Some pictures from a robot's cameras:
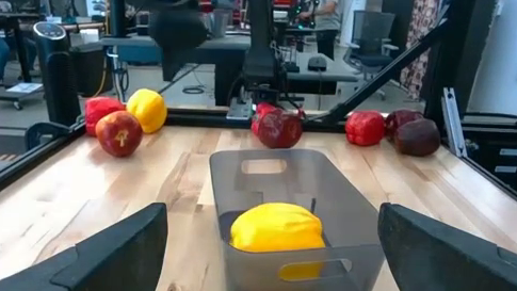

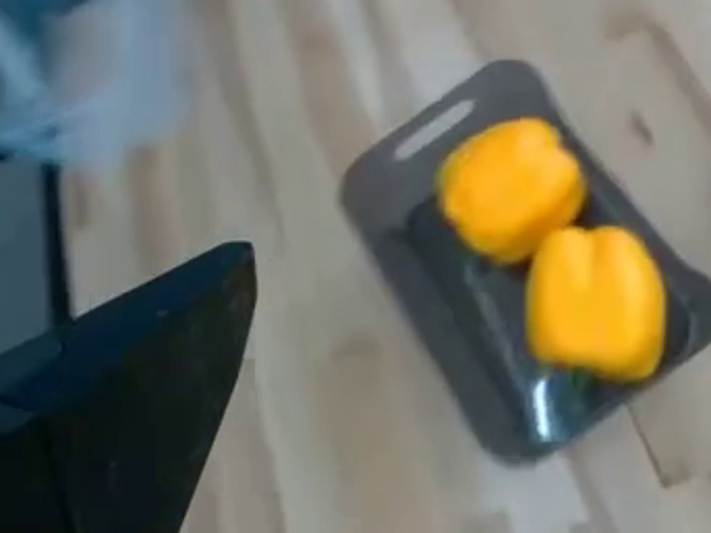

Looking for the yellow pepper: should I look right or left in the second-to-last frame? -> left
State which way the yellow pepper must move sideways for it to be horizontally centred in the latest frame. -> left
